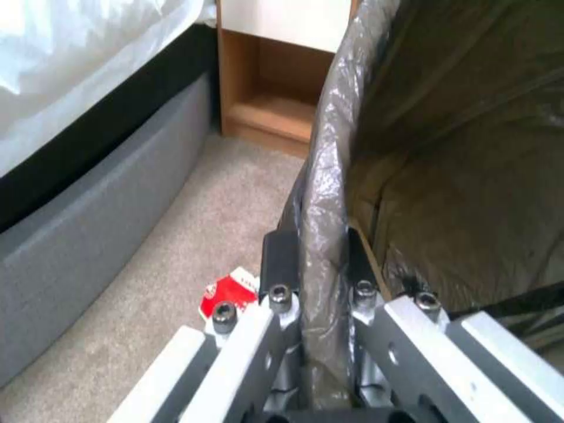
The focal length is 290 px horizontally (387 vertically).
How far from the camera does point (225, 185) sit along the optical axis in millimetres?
870

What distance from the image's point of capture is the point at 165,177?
2.425 ft

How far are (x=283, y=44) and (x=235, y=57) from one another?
0.249 m

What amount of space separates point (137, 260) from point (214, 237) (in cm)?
18.3

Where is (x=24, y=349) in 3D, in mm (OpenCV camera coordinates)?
(-435, 174, 488)

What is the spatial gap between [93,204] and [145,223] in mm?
165

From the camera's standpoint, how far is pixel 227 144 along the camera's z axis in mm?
1002

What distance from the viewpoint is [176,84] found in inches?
29.18

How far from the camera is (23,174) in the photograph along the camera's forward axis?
0.427m

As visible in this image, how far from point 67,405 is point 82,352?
74mm

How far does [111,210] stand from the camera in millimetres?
583

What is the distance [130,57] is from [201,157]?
41.7 centimetres

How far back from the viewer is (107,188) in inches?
21.98

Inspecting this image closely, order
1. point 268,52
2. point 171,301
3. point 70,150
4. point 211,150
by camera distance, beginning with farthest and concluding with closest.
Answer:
point 268,52
point 211,150
point 171,301
point 70,150

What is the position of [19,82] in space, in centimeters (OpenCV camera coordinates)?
(-33.9, -12.9, 37.2)

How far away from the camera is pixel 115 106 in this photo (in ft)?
1.812

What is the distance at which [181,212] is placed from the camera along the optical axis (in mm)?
781

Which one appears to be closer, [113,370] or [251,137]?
[113,370]

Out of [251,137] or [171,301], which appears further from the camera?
[251,137]

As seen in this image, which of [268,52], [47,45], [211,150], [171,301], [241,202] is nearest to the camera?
[47,45]

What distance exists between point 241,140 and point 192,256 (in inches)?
17.01

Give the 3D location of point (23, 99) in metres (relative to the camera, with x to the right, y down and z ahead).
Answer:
(-0.345, -0.116, 0.385)
